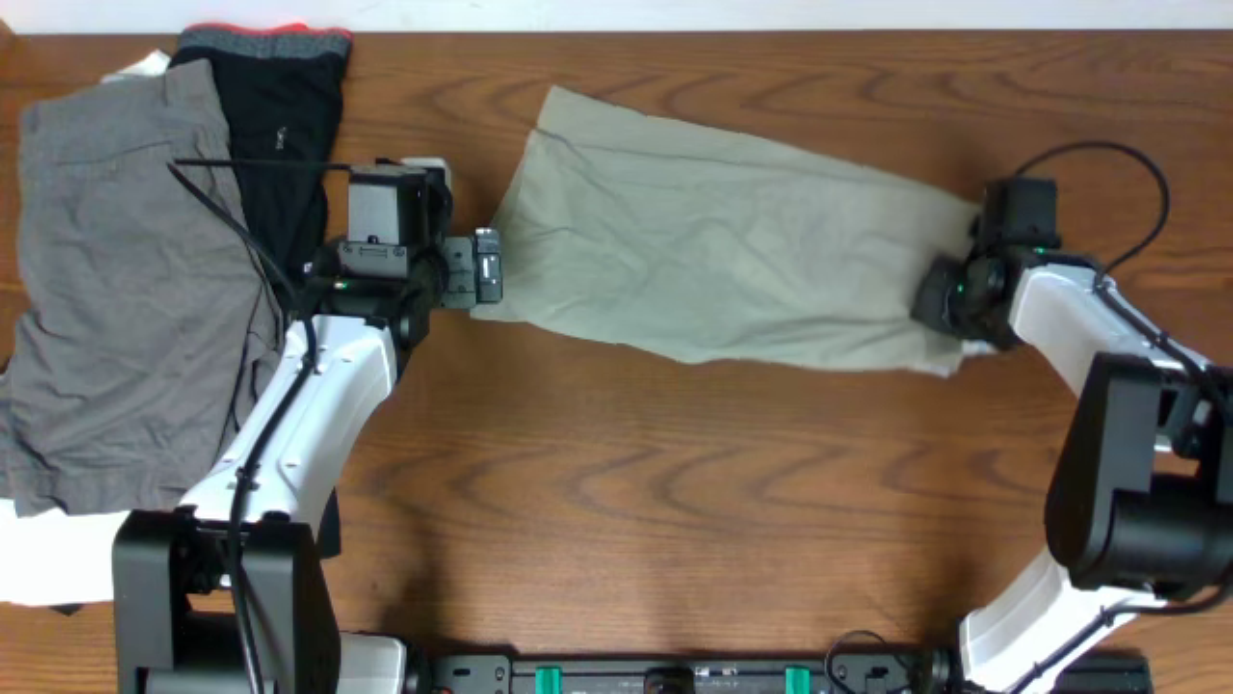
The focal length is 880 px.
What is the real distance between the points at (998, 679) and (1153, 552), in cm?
21.4
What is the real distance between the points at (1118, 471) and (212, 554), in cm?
48.6
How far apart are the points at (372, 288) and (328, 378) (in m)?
0.098
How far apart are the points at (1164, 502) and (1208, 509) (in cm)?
2.3
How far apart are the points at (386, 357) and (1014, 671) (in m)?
0.497
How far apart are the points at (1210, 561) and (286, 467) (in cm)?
50.3
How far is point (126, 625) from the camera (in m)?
0.429
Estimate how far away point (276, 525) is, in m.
0.432
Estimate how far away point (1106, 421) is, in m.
0.482
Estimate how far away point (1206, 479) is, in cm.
50.0
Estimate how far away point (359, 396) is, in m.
0.554
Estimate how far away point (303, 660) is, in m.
0.439
